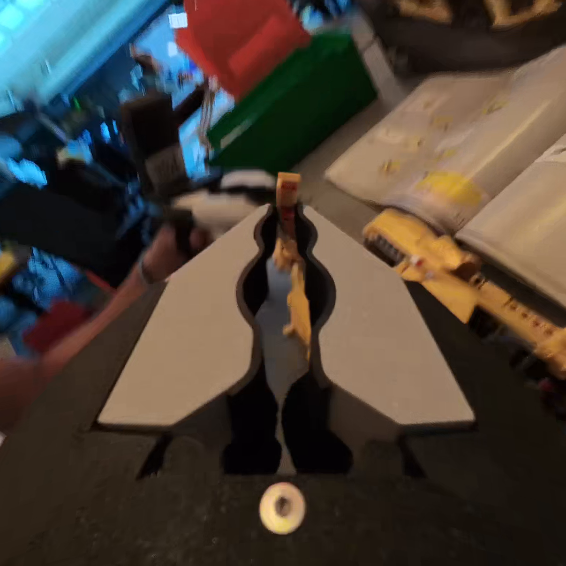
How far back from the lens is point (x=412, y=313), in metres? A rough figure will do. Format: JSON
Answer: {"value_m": 0.09}
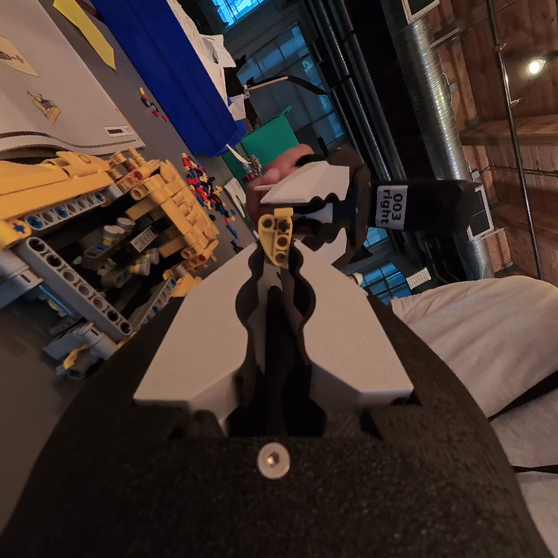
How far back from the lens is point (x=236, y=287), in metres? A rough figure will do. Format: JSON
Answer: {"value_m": 0.10}
